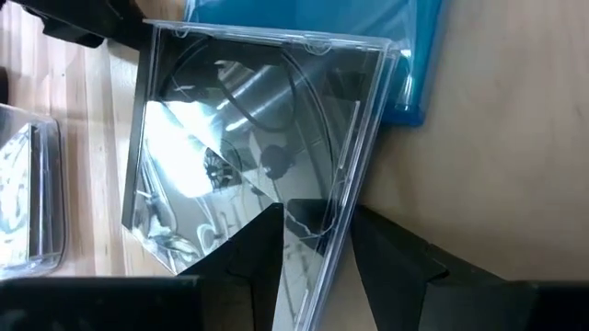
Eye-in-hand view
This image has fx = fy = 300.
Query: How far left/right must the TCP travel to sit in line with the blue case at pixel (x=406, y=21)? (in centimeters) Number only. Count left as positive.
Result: -2.8
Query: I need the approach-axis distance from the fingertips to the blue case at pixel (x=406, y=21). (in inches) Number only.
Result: 0.7
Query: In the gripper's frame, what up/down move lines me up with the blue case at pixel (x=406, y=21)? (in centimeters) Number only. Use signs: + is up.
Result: 6.8
